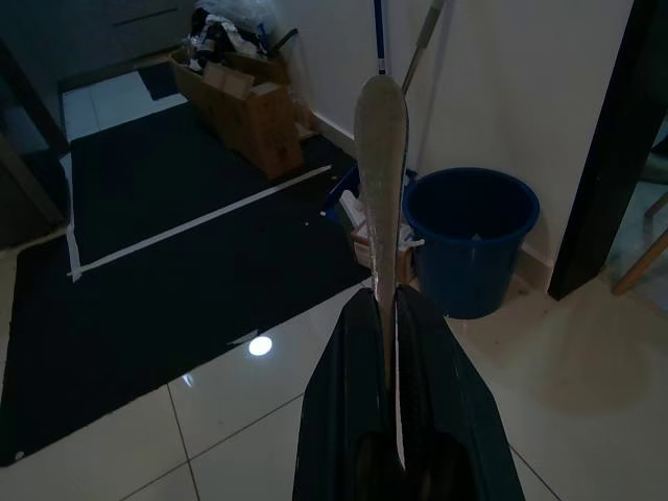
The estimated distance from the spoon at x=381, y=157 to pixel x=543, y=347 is 37.0 inches.
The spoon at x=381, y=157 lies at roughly 4.5 inches from the camera.
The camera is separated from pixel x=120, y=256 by 53.3 inches.
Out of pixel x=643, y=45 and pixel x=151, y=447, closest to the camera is pixel x=643, y=45.
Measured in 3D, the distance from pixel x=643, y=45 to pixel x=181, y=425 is 41.6 inches.
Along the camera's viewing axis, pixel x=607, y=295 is 39.1 inches out.
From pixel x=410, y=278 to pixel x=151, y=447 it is 27.1 inches.
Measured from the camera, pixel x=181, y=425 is 35.5 inches away.
